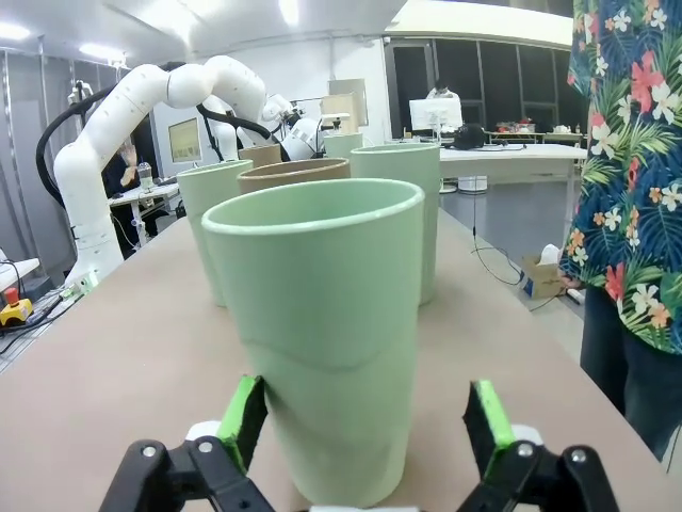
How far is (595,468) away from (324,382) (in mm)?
94

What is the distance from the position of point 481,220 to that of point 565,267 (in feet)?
10.896

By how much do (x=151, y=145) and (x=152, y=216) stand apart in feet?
13.598

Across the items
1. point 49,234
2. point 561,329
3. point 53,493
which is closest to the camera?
point 53,493

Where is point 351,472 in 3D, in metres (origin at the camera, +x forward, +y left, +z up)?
(0.158, -0.005, -0.093)

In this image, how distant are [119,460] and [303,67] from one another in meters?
6.739

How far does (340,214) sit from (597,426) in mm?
215

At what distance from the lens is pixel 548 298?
6.713 feet

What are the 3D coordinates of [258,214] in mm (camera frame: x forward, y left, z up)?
(178, 39, 25)

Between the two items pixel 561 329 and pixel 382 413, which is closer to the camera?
pixel 382 413

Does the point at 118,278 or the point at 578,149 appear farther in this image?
the point at 578,149

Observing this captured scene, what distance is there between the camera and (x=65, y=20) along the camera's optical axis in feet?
8.699

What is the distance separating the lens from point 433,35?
5.666 metres

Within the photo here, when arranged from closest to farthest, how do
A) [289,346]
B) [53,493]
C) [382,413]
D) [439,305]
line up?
[289,346]
[382,413]
[53,493]
[439,305]

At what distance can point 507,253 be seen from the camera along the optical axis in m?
2.743

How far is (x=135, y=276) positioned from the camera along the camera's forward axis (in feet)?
1.912

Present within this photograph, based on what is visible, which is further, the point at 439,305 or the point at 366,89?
the point at 366,89

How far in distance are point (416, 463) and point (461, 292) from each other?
0.238 meters

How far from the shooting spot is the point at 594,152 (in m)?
0.447

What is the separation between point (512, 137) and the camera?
5.800 metres

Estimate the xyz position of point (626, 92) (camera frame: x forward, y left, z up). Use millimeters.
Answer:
(361, -372, 229)

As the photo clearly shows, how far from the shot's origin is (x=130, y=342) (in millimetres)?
374

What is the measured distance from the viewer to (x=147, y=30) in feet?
12.307
